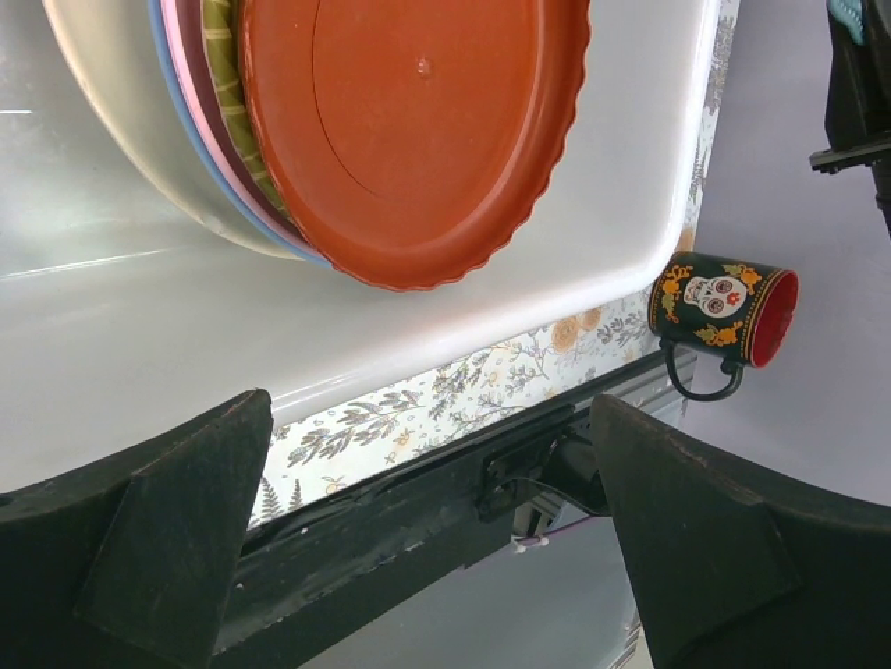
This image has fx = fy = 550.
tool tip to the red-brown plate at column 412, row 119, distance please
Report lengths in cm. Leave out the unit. 12.8
